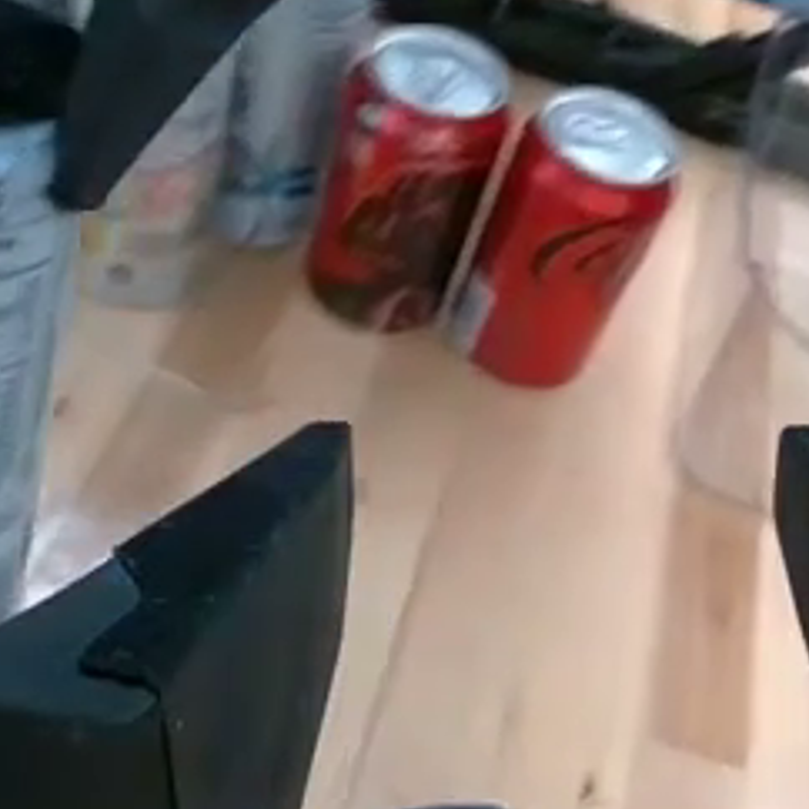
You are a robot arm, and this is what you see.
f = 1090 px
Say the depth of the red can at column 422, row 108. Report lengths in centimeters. 39.1 centimeters
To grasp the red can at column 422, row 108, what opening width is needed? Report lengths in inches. 2.3 inches
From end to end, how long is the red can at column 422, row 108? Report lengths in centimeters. 12.5 centimeters
